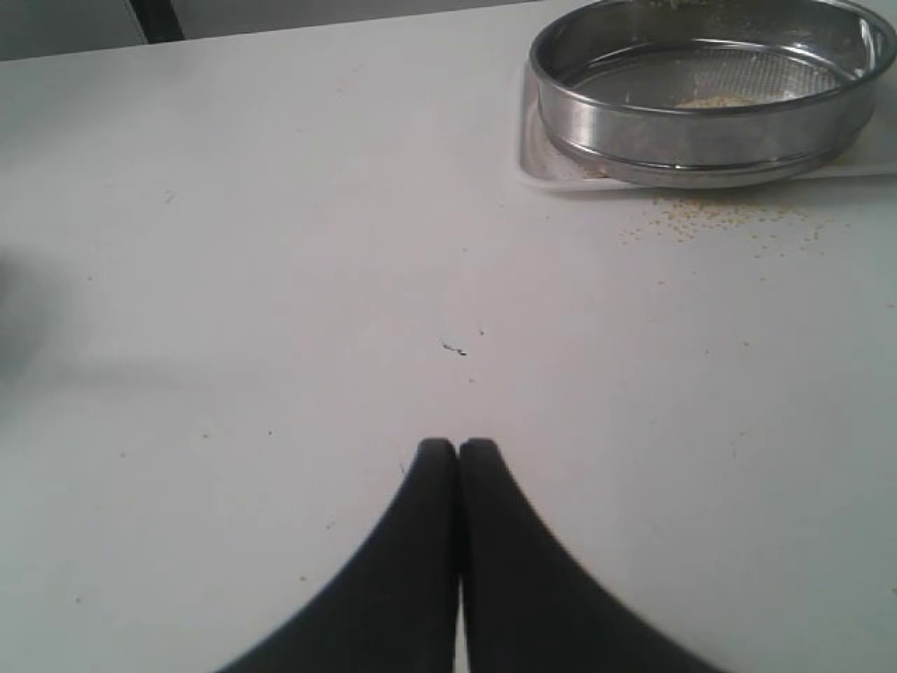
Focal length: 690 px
1. Operator question: is the white tray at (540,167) on the right of the gripper?
Yes
2. How far off is the white tray from whoever took this picture? Roughly is fine.
That's 435 mm.
